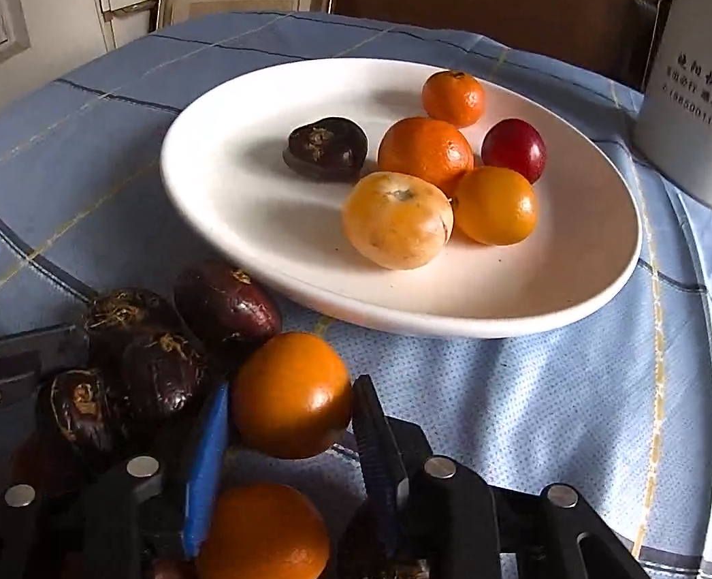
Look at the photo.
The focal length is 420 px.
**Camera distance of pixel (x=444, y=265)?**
7.3 inches

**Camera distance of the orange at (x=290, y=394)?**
4.3 inches

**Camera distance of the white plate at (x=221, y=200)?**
7.3 inches

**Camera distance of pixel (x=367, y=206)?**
6.3 inches

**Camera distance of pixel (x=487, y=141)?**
8.9 inches

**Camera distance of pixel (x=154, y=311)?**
5.3 inches

